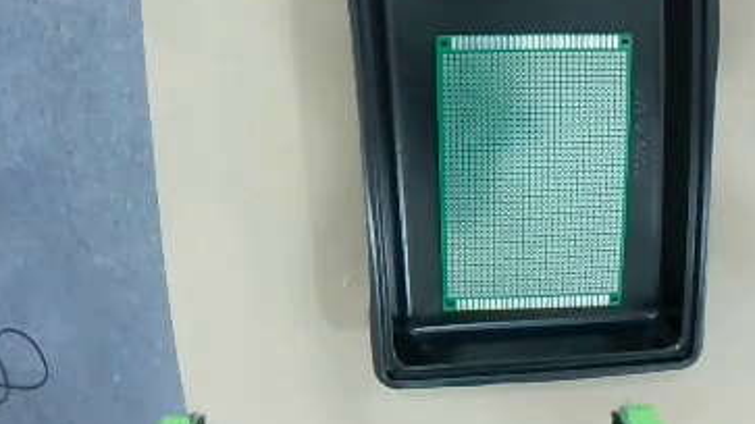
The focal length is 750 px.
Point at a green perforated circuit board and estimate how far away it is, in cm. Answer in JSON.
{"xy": [531, 104], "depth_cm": 30.1}
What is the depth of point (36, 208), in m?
1.25
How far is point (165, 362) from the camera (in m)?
1.33
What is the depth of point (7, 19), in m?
1.14
